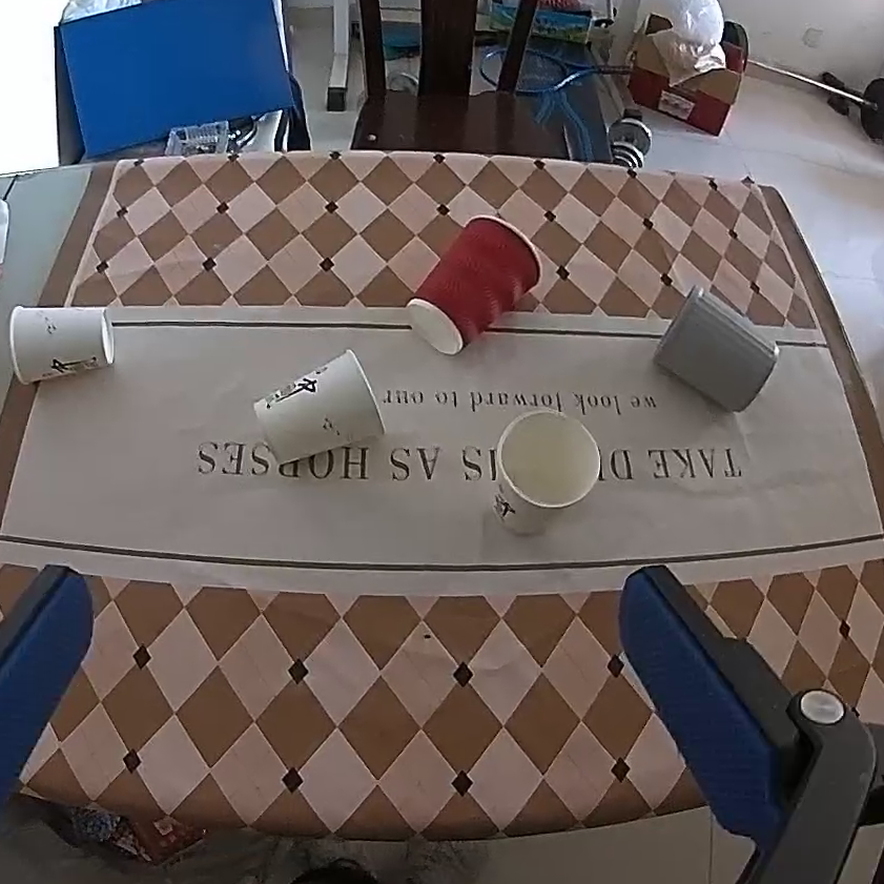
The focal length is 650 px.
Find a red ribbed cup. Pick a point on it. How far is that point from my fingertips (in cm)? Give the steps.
Where the fingertips would meet: pixel (350, 544), depth ≈ 13.1 cm
Red ribbed cup: pixel (474, 285), depth ≈ 56.1 cm
Forward = object depth - fingertip depth = 56.1 - 13.1 = 43.0 cm
Right of the fingertips ≈ 10.9 cm
Down from the fingertips ≈ -11.5 cm
Straight-line distance = √(forward² + right² + down²) = √(43.0² + 10.9² + (-11.5)²) = 45.8 cm
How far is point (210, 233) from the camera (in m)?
0.688
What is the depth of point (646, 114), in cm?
206.9
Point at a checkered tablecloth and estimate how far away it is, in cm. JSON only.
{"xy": [347, 678], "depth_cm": 44.5}
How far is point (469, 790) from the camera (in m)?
0.395
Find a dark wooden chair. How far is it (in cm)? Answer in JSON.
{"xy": [452, 17], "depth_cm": 124.5}
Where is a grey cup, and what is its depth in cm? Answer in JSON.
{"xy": [714, 362], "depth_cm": 52.3}
